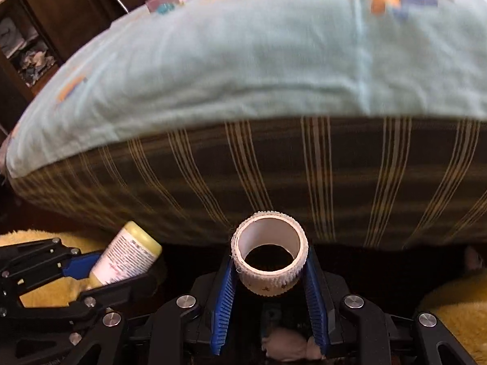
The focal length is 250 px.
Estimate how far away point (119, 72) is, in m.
0.144
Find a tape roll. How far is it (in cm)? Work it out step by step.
Pixel: (278, 228)
Edge pixels: (256, 213), (285, 291)
Apparent size = √((285 - 256)² + (291 - 213)²) = 83 px
True size ≈ 3.7 cm
Depth = focal length × true size / apparent size = 250 × 3.7 / 83 = 11.1 cm
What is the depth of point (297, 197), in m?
0.154
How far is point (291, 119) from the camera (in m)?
0.114
